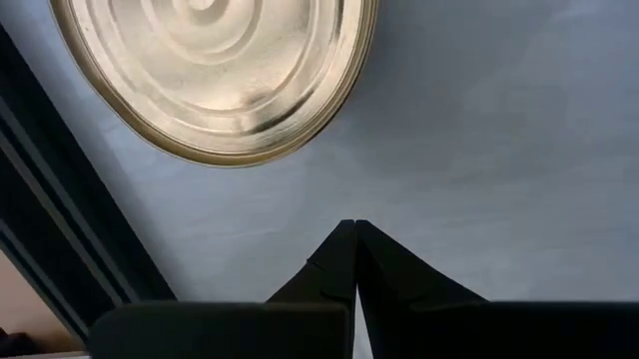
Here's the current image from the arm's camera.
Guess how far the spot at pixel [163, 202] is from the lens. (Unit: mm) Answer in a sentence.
Relative to the camera, the spot at pixel [163, 202] sits at a depth of 163 millimeters.
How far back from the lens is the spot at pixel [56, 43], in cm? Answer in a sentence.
The spot at pixel [56, 43] appears at a camera distance of 13.8 centimeters.
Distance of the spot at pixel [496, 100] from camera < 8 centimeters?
Nope.
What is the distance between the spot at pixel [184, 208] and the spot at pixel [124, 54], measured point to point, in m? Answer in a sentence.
The actual distance between the spot at pixel [184, 208] and the spot at pixel [124, 54] is close to 0.090 meters.
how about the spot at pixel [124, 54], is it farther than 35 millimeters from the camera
Yep.
